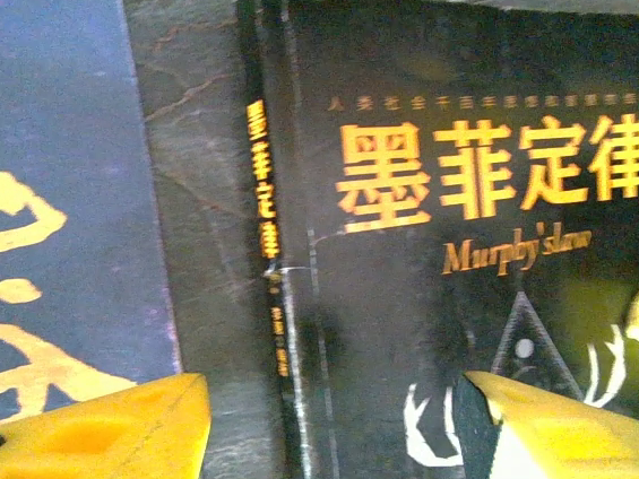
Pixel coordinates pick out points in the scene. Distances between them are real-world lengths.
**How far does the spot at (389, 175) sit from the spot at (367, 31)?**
1.5 inches

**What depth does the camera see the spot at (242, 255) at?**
4.9 inches

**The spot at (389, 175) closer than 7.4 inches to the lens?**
Yes

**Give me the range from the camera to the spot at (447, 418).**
5.1 inches

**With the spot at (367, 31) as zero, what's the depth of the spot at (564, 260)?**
1.1 inches

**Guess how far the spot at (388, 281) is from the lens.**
4.7 inches

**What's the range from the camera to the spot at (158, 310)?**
4.1 inches

